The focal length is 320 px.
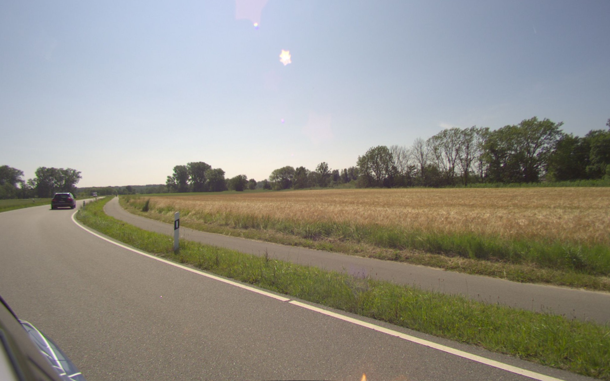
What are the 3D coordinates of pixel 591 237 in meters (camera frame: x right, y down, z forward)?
(6.66, 1.08, 7.26)

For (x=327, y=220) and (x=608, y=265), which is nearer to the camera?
(x=608, y=265)

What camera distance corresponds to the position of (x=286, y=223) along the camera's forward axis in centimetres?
1244

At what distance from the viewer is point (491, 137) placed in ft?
231

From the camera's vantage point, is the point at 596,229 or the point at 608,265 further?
the point at 596,229

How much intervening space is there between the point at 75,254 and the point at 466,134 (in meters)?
83.8

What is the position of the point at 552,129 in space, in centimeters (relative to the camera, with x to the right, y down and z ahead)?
(4880, -1131, 6145)

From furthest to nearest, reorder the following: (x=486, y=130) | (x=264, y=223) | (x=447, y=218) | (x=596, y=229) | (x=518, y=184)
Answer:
(x=486, y=130), (x=518, y=184), (x=264, y=223), (x=447, y=218), (x=596, y=229)

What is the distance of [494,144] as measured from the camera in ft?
223

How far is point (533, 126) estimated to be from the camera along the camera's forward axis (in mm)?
63691

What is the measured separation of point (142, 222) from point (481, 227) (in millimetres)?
18745

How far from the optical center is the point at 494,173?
70.6 meters

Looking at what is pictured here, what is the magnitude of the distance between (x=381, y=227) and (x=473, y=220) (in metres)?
3.19

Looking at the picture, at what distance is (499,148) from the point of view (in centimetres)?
6595

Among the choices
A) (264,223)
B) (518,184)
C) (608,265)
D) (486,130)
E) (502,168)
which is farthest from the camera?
(486,130)

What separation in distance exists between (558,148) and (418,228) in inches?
2761

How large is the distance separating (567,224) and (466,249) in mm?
3535

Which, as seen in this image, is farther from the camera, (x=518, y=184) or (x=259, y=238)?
(x=518, y=184)

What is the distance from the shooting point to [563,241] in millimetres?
7141

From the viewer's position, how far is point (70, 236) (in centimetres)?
1218

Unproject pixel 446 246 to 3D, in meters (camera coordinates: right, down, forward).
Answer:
(3.75, 1.43, 8.12)

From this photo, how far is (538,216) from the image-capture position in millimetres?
10947

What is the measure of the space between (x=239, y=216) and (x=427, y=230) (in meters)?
8.02
